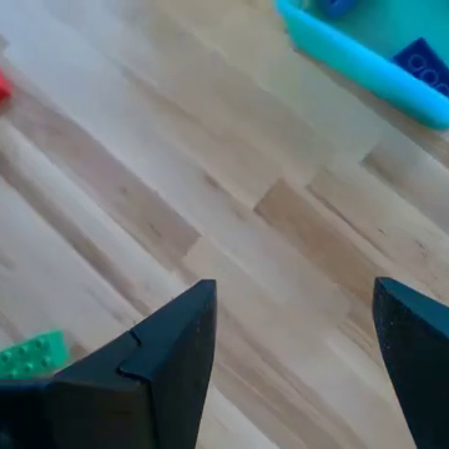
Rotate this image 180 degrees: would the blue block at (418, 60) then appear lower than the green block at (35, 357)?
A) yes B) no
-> A
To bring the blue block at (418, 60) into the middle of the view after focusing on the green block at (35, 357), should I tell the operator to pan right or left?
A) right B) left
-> A
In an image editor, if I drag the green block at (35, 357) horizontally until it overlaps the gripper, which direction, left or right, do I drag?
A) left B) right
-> B
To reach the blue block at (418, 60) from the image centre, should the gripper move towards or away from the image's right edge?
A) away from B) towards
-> B
